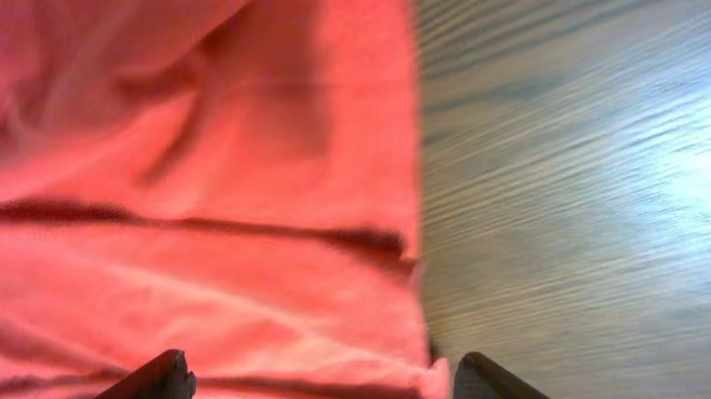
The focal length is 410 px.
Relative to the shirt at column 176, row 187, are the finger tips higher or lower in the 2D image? Lower.
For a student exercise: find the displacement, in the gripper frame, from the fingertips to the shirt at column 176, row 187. 0.066 metres left, 0.010 metres up and 0.100 metres forward.
